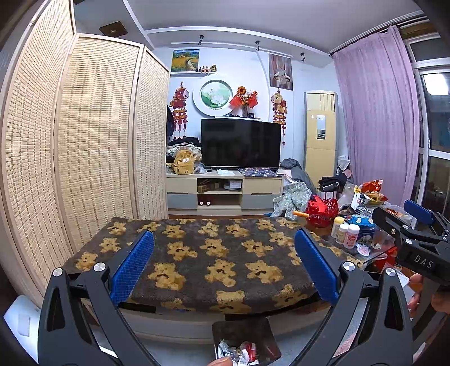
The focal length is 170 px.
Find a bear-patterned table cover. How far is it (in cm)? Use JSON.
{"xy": [214, 253], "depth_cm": 61.7}
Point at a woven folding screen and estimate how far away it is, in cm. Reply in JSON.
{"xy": [84, 141], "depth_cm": 64.8}
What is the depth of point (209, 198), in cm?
204.7
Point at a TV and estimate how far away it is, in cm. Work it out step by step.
Location: (240, 142)
Edge pixels: (200, 143), (281, 144)
Size in pixels = sqrt((281 - 200)**2 + (144 - 143)**2) = 81 px
Real size ~ 110.2 cm
Depth = focal length * real size / size in pixels = 170 * 110.2 / 81 = 231.3 cm
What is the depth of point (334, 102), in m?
1.789
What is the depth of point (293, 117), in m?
2.380
